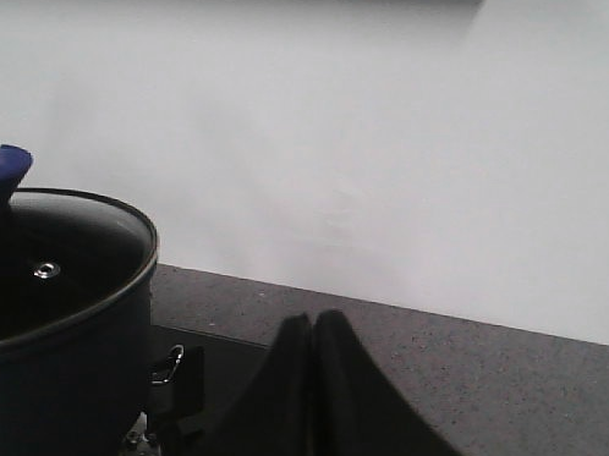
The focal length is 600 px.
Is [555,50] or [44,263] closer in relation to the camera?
[44,263]

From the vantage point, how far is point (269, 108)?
1.699 ft

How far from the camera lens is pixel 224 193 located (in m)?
0.57

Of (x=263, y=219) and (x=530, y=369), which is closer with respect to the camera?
(x=530, y=369)

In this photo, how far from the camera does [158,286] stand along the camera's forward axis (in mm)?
574

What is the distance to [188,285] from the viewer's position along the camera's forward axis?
0.58 meters

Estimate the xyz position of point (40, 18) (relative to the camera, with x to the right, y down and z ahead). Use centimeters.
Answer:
(-24.1, -19.2, 54.9)

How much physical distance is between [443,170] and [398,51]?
0.10 m

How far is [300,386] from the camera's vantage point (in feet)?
0.28

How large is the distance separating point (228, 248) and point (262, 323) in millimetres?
100

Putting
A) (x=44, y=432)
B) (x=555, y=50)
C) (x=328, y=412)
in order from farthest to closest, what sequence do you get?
(x=555, y=50), (x=44, y=432), (x=328, y=412)

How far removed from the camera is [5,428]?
0.811 feet

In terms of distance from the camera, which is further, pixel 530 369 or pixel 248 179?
pixel 248 179

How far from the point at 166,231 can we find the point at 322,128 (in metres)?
0.20

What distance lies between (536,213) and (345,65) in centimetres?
19.9

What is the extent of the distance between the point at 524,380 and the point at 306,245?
0.22 metres

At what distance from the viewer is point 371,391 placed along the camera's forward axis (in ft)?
0.27

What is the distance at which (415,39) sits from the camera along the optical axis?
0.46 metres

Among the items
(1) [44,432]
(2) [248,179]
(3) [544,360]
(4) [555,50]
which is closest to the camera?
(1) [44,432]

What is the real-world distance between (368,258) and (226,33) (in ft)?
0.77

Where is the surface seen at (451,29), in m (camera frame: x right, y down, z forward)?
(0.113, -0.152, 0.452)

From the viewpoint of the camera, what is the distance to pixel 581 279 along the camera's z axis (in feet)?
1.65

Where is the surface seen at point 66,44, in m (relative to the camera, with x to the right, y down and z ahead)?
(-0.219, -0.169, 0.551)
